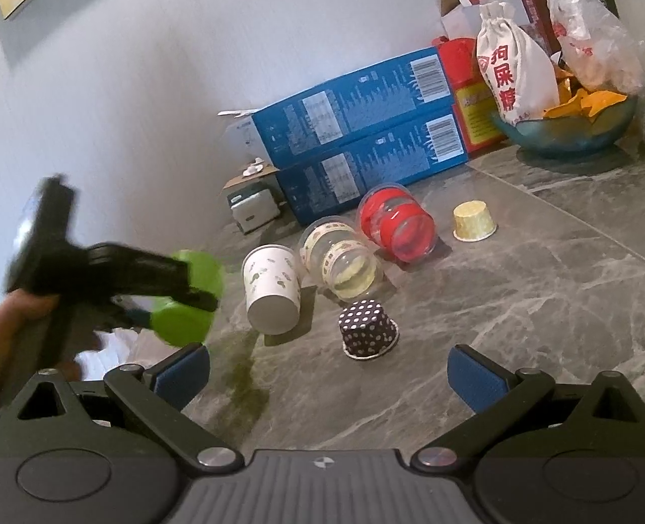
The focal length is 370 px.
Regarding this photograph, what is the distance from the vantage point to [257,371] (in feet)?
1.094

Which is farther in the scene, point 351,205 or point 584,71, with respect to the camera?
point 351,205

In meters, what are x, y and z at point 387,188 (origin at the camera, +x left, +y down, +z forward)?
(-0.071, -0.081, 0.402)

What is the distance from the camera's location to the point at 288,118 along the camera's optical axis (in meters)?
0.529

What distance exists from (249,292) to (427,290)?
0.555 feet

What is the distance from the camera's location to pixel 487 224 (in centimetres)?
36.1

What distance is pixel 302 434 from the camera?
0.816 feet

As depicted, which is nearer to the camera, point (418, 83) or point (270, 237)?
point (418, 83)

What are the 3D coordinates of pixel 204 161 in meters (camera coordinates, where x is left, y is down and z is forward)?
(0.264, -0.223, 0.793)

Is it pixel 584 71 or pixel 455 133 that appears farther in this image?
pixel 455 133

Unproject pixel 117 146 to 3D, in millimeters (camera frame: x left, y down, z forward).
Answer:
(482, -268, 757)

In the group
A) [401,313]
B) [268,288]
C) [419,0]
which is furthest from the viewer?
[419,0]

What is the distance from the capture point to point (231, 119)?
75.9cm

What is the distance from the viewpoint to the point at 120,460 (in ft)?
0.163

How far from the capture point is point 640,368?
16.2 cm

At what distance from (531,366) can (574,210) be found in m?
0.211

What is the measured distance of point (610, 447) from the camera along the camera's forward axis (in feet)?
0.153

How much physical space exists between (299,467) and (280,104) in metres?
0.537

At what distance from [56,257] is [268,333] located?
0.699 ft

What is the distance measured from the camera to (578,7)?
29.6 centimetres

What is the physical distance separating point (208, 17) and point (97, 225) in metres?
0.567

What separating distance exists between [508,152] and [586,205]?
0.240m

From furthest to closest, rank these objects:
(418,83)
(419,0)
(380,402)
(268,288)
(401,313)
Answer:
1. (419,0)
2. (418,83)
3. (268,288)
4. (401,313)
5. (380,402)
